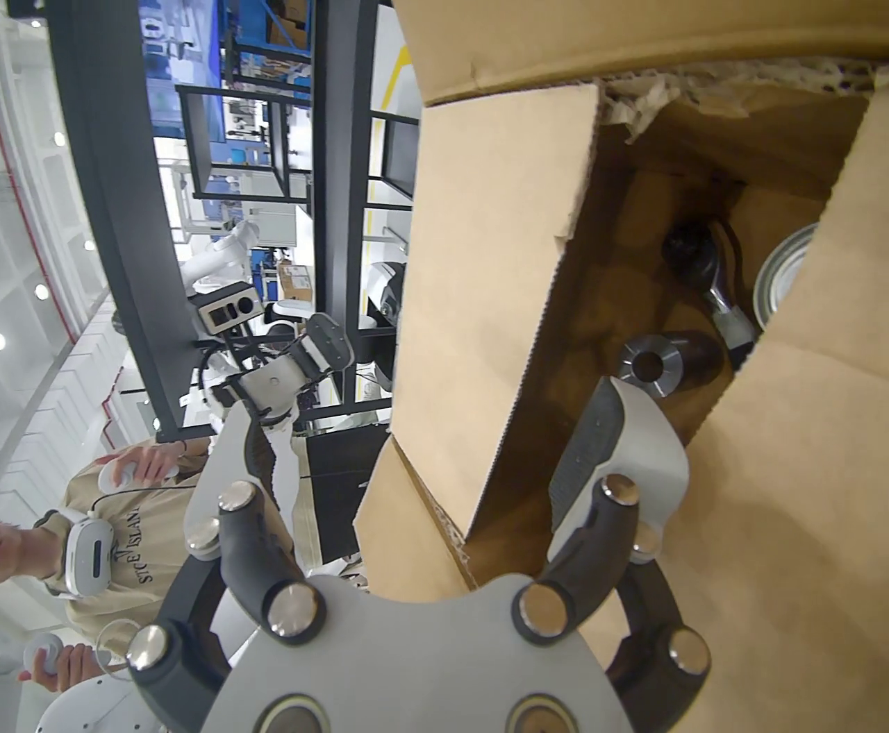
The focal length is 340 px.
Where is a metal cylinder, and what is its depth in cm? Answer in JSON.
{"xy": [665, 362], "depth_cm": 18.5}
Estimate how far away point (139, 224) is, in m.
0.476
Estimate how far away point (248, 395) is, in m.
0.315
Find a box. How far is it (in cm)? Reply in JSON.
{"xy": [532, 189], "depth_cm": 11.9}
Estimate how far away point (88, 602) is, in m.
0.602
